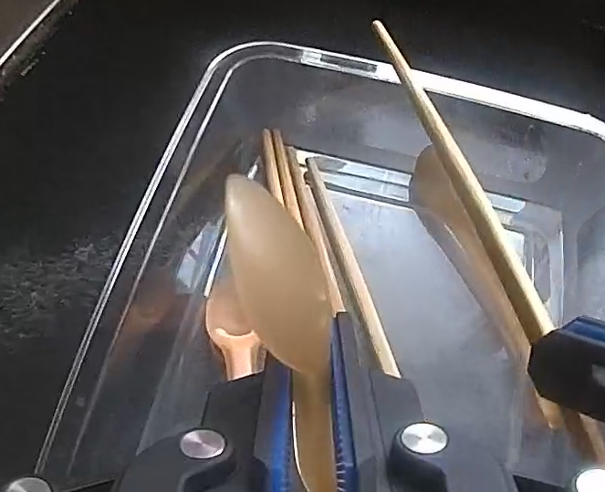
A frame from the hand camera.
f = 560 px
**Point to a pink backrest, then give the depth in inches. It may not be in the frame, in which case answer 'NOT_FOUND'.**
NOT_FOUND

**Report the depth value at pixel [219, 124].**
roughly 9.3in

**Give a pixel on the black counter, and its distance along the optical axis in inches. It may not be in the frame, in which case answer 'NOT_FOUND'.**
[10, 259], 9.3in

